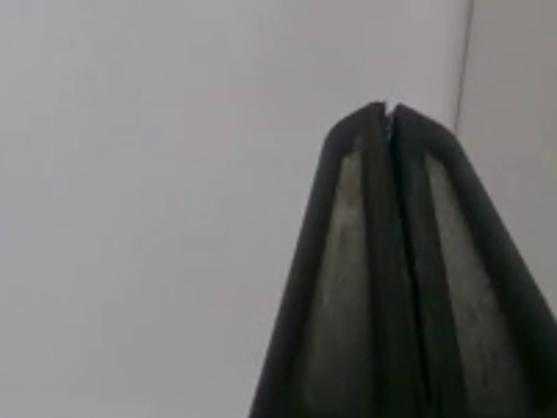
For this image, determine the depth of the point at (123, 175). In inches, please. 27.6
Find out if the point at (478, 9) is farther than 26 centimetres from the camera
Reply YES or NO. YES
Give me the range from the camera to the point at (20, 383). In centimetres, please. 86.8
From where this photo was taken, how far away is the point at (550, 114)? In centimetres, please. 43.8
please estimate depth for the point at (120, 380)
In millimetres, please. 870
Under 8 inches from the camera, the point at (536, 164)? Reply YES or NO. NO
